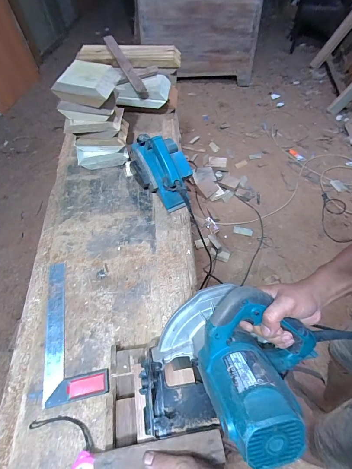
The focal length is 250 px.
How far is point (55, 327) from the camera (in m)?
0.56
